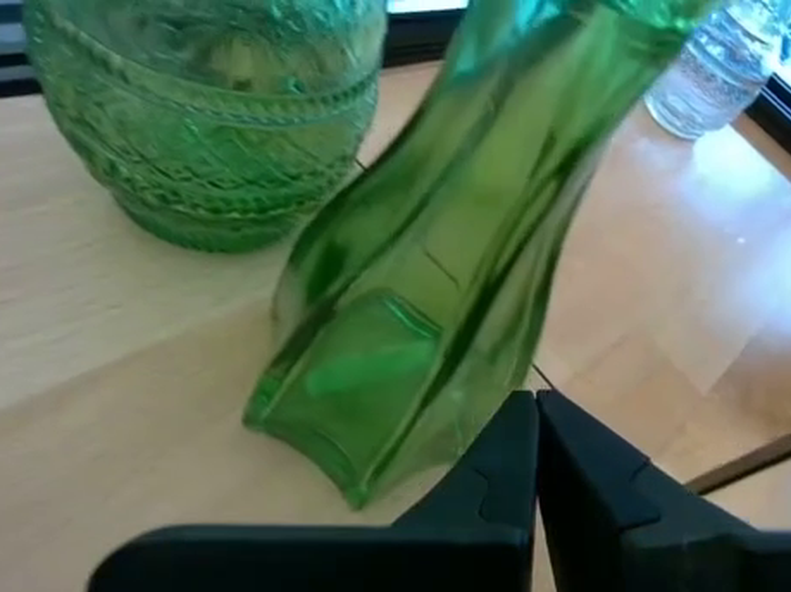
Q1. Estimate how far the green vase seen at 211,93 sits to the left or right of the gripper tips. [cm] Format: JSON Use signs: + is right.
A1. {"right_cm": -6.3}

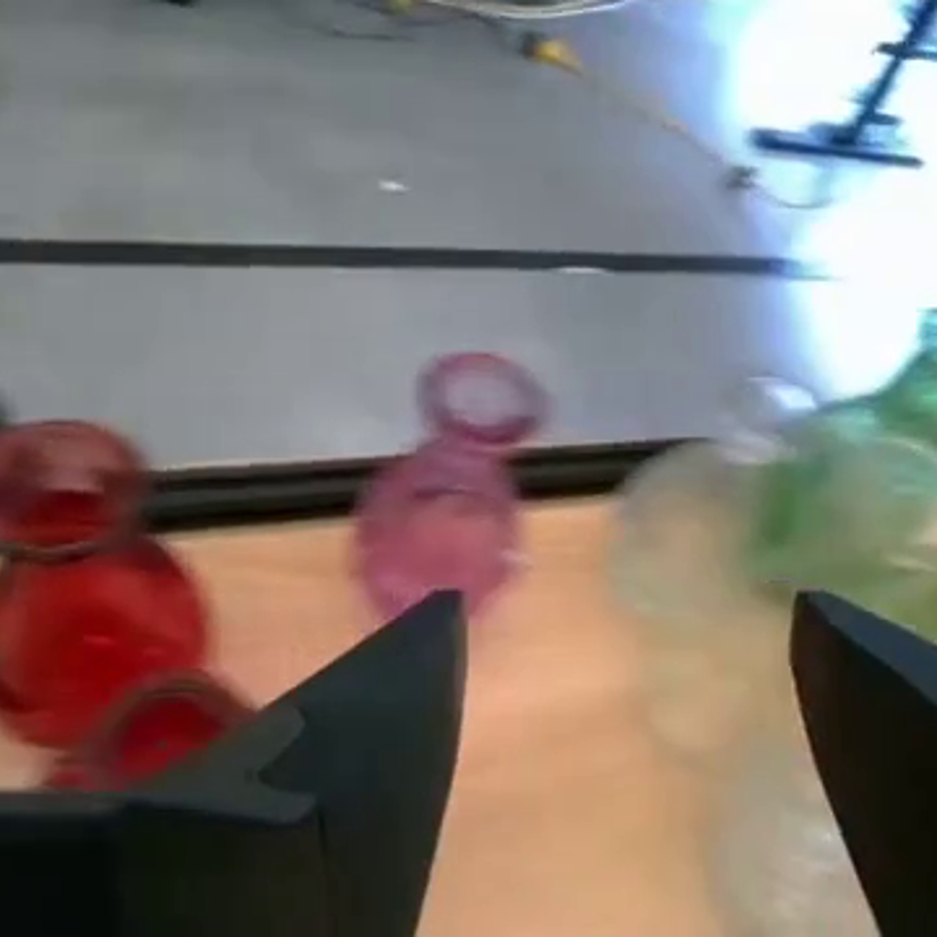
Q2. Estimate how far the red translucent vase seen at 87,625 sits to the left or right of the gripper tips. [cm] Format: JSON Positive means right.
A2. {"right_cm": -13.9}

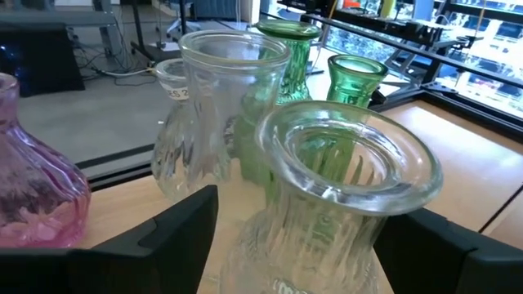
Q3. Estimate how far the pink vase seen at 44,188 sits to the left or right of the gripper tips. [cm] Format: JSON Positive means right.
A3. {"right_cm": -13.6}

